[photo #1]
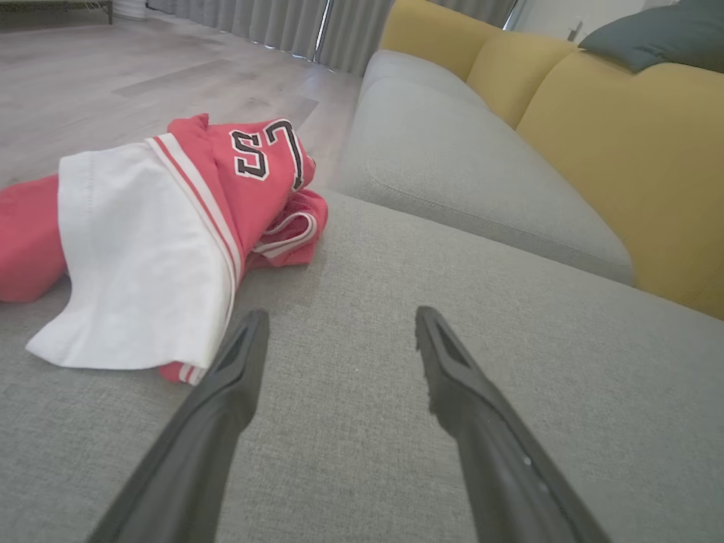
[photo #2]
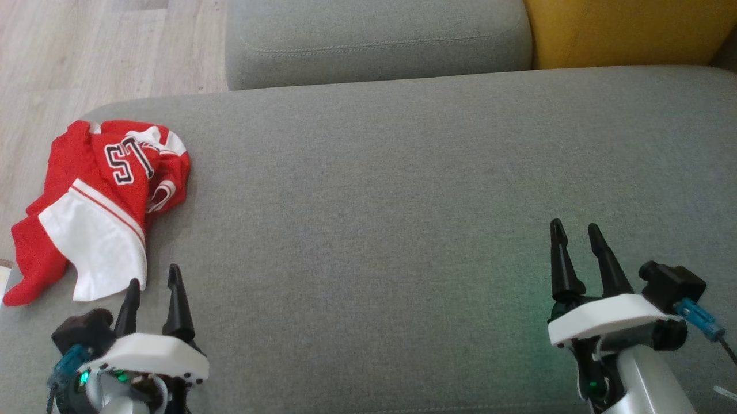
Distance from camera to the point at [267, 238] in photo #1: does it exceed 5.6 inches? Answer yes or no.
yes
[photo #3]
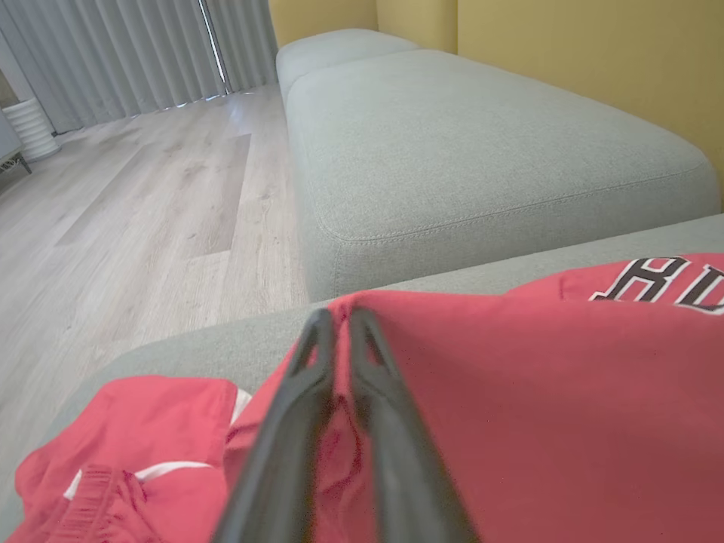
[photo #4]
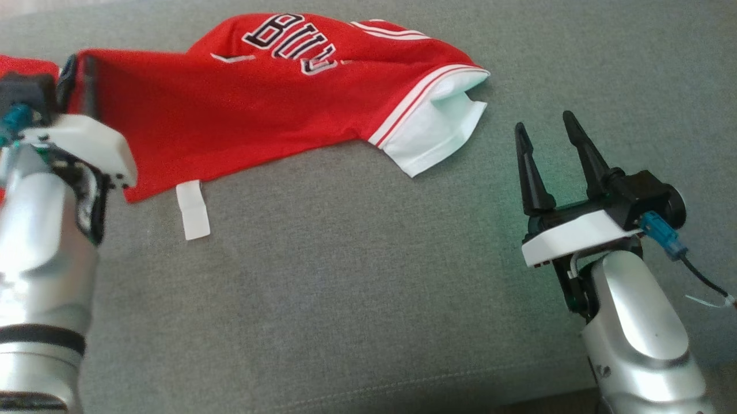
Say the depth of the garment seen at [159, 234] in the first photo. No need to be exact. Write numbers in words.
eight inches
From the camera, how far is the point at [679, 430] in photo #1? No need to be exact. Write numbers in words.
eleven inches
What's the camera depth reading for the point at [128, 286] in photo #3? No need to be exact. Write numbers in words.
forty-one inches
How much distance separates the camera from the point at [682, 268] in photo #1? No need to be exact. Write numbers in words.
twenty-six inches
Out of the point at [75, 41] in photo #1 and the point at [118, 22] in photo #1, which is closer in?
the point at [75, 41] in photo #1
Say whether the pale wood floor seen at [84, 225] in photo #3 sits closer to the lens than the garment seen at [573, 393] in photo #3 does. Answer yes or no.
no
